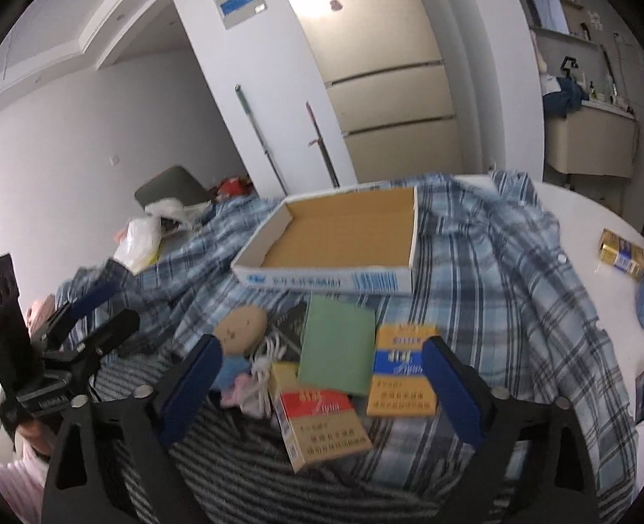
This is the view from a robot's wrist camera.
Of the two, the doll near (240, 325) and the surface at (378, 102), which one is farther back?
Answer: the surface at (378, 102)
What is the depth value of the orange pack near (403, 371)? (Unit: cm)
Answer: 18.5 centimetres
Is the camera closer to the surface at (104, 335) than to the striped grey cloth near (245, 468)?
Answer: yes
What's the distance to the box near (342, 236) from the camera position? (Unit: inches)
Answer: 15.4 inches
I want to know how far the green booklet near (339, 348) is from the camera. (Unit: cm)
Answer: 21.7 centimetres
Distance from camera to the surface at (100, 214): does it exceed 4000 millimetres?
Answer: no
